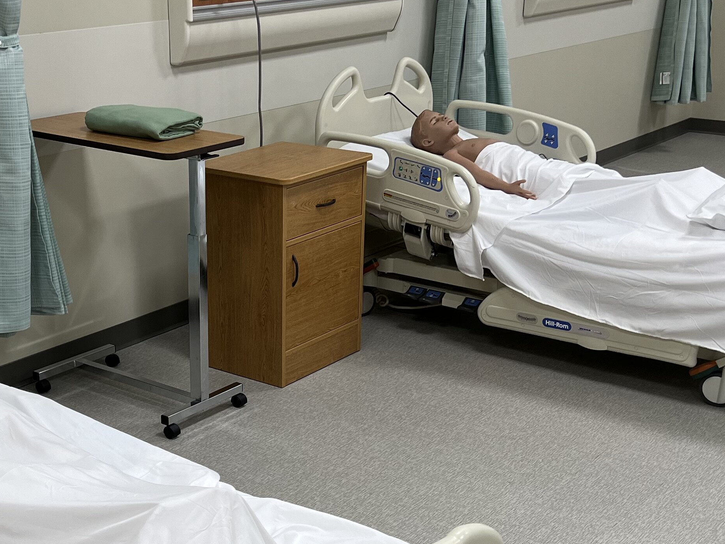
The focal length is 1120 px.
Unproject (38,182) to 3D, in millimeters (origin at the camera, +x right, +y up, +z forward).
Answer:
(-977, 271, 3326)

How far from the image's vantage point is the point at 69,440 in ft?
6.69

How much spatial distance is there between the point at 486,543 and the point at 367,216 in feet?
9.43

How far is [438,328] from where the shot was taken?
4.60 m

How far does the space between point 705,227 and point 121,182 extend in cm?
203

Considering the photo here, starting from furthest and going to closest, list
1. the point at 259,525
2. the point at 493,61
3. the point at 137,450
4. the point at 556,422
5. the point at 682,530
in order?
the point at 493,61 > the point at 556,422 > the point at 682,530 > the point at 137,450 > the point at 259,525

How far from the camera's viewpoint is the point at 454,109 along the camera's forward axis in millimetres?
5259

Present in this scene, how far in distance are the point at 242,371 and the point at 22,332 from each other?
0.79 meters

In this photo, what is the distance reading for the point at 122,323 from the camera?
4.18 m

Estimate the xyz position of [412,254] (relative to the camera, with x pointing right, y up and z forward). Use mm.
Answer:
(191, 64, 4452)

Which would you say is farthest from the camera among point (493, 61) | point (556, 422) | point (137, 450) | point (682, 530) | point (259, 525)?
point (493, 61)

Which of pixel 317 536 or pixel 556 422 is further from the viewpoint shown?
pixel 556 422

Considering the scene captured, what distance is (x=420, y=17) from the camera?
17.5 ft

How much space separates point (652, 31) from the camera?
7596 millimetres

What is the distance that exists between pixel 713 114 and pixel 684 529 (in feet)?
19.2

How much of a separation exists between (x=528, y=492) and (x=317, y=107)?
2.21 meters

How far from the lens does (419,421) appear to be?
3697mm

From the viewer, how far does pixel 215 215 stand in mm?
3890

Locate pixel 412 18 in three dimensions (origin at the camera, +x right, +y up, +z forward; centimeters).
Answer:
(21, 114, 529)

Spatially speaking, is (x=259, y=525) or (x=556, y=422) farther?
(x=556, y=422)

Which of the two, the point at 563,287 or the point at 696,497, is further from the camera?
the point at 563,287

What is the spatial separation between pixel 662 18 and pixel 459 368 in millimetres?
4242

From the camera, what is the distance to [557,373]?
418cm
